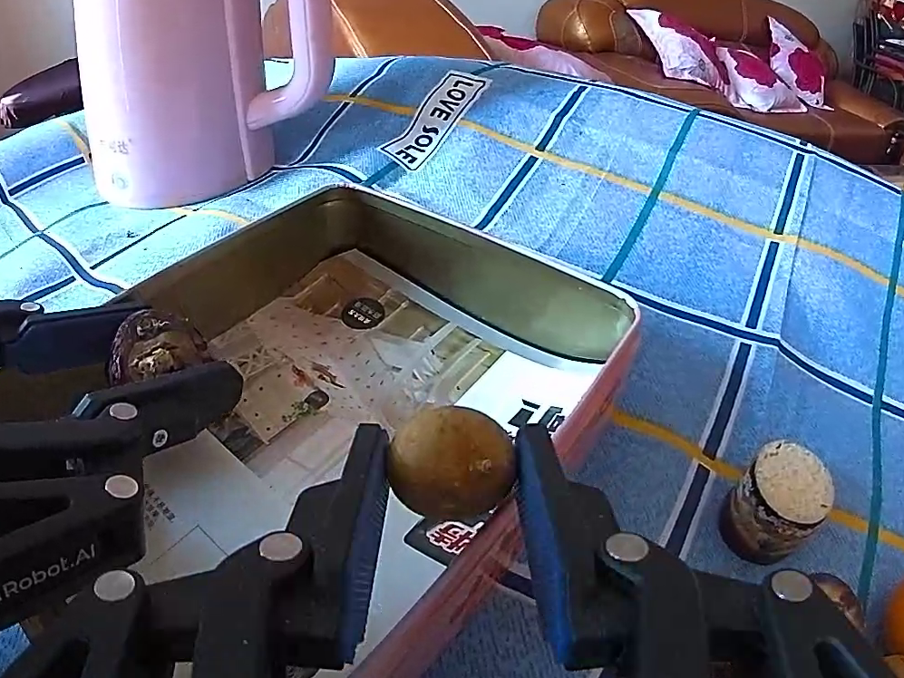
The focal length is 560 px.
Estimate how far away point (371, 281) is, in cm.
25.8
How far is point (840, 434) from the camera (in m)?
0.192
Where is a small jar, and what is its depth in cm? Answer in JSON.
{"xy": [780, 500], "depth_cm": 14.1}
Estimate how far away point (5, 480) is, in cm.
8.5
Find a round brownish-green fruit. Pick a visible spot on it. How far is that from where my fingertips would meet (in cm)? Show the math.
Where the fingertips would meet: at (450, 449), depth ≈ 12.9 cm
Round brownish-green fruit: at (452, 463), depth ≈ 10.9 cm
Forward = object depth − fingertip depth = 10.9 − 12.9 = -2.0 cm
Right of the fingertips ≈ 0.0 cm
Down from the fingertips ≈ -0.3 cm
Distance = √(forward² + right² + down²) = √((-2.0)² + 0.0² + (-0.3)²) = 2.0 cm
